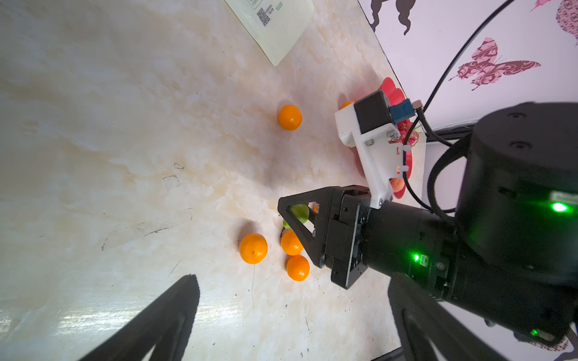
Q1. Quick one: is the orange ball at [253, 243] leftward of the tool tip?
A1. yes

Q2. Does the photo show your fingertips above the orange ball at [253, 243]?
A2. No.

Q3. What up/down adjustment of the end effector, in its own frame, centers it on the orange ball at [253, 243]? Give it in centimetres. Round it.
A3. It's 8 cm down in the gripper's frame.

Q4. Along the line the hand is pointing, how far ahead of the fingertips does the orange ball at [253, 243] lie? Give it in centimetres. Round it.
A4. Around 11 cm to go.

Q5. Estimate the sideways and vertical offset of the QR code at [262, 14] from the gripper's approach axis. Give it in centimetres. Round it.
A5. Go 3 cm left and 14 cm up.

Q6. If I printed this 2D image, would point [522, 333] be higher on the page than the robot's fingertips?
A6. No.

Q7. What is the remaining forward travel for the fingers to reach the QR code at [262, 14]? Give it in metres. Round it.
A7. About 0.25 m along the axis.

